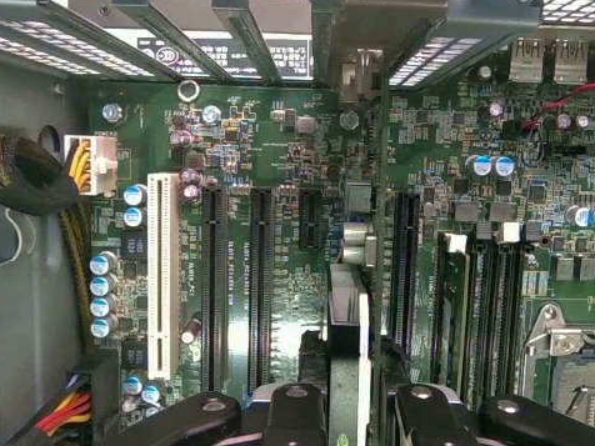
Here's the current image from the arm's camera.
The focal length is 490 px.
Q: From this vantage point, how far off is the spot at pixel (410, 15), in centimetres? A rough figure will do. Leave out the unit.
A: 10
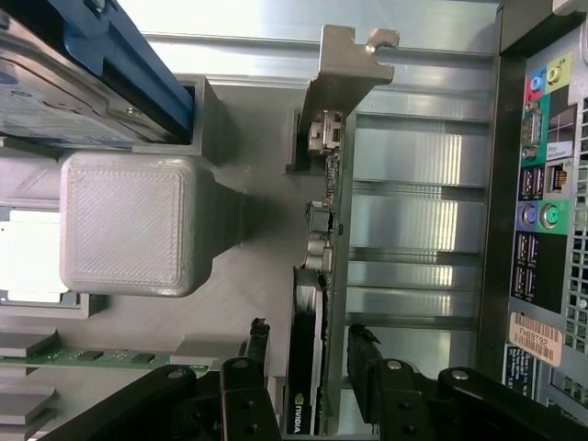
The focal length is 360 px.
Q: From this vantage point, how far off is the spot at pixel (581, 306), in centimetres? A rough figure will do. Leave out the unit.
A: 16
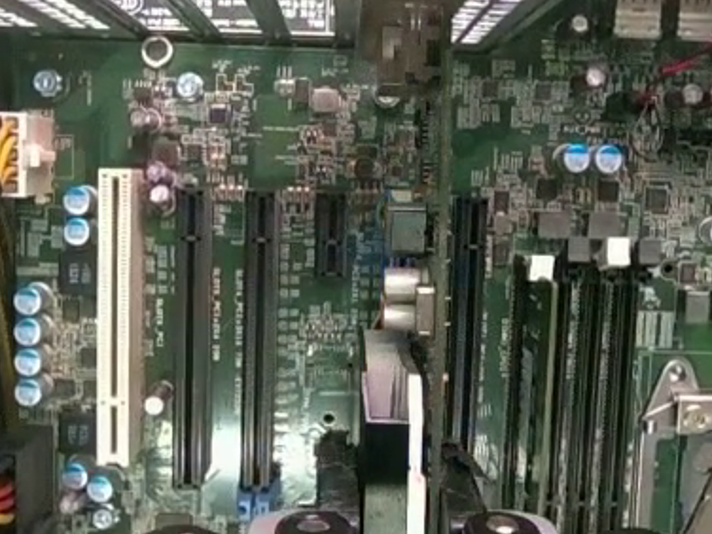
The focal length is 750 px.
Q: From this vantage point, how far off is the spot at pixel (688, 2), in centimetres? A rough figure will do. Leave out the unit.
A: 20
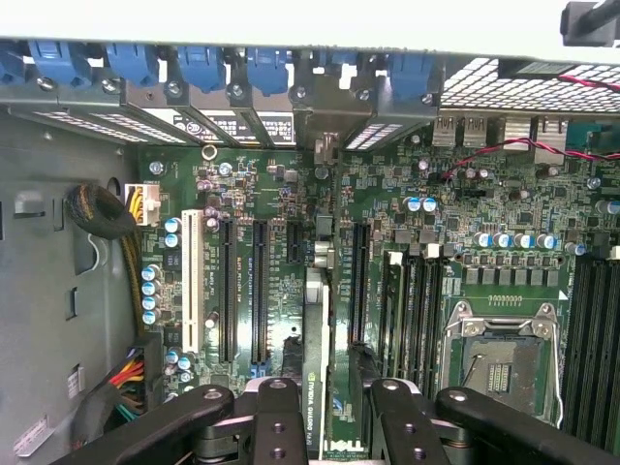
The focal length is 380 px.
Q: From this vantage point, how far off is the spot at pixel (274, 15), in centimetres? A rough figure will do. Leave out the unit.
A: 8
